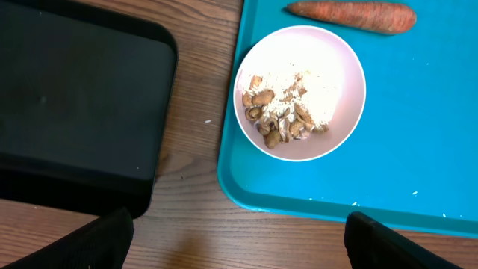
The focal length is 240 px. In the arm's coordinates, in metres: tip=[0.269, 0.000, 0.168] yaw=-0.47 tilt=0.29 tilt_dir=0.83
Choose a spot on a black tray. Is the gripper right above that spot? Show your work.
Black tray: at (87, 82)
Going straight down, the gripper lands at: (226, 140)
Gap right in the image ≈ -0.140 m
Gap up in the image ≈ 0.058 m
Image right, in the arm's axes = (cos(yaw), sin(yaw)) = (cos(-0.47), sin(-0.47)) = (0.892, -0.453)
Image up, in the arm's axes = (-sin(yaw), cos(yaw)) = (0.453, 0.892)
Move = gap right * image right + gap up * image up = -0.140 * (0.892, -0.453) + 0.058 * (0.453, 0.892) = (-0.099, 0.115) m
Goal = tip + move = (0.269, 0.000) + (-0.099, 0.115) = (0.170, 0.115) m
Distance to move = sqrt((-0.099)^2 + 0.115^2) = 0.152 m
Lined up (within 0.02 m)? 0.152 >= 0.02, so no
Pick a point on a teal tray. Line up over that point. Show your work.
Teal tray: at (407, 152)
Going straight down, the gripper lands at: (226, 140)
Gap right in the image ≈ 0.214 m
Gap up in the image ≈ -0.019 m
Image right, in the arm's axes = (cos(yaw), sin(yaw)) = (cos(-0.47), sin(-0.47)) = (0.892, -0.453)
Image up, in the arm's axes = (-sin(yaw), cos(yaw)) = (0.453, 0.892)
Move = gap right * image right + gap up * image up = 0.214 * (0.892, -0.453) + (-0.019) * (0.453, 0.892) = (0.182, -0.114) m
Goal = tip + move = (0.269, 0.000) + (0.182, -0.114) = (0.451, -0.114) m
Distance to move = sqrt(0.182^2 + (-0.114)^2) = 0.215 m
Already lined up (within 0.02 m)? 0.215 >= 0.02, so no
